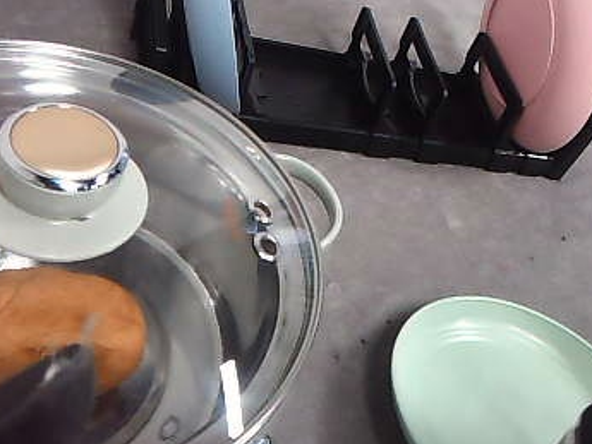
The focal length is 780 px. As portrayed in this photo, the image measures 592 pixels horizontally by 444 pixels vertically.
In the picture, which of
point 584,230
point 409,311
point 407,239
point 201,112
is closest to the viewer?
point 201,112

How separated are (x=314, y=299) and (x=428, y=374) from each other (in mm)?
189

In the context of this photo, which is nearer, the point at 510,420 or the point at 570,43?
the point at 510,420

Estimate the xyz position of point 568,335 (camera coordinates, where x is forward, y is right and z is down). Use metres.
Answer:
(0.573, 0.205, 0.086)

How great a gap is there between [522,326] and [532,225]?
13.6 centimetres

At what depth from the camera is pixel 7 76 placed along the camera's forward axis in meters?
0.410

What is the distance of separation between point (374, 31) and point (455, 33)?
0.229 metres

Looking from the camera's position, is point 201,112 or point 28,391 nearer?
point 28,391

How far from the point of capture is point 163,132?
16.99 inches

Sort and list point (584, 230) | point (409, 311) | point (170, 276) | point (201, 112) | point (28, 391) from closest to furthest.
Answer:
point (28, 391) → point (201, 112) → point (170, 276) → point (409, 311) → point (584, 230)

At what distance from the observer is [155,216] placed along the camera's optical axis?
0.470 metres

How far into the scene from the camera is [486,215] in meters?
0.671

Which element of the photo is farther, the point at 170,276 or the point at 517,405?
the point at 517,405

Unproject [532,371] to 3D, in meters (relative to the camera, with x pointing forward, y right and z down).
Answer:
(0.564, 0.173, 0.110)

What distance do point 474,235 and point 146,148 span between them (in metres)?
0.318

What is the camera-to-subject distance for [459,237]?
64.1 centimetres

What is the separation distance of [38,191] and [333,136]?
1.235 ft

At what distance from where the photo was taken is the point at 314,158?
0.648 m

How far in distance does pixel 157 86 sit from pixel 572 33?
13.66 inches

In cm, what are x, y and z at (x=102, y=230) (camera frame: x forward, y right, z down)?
(31.9, -7.5, 0.3)

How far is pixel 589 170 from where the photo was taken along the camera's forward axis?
0.768 m

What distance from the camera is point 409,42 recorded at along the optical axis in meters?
0.706

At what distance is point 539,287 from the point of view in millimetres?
633
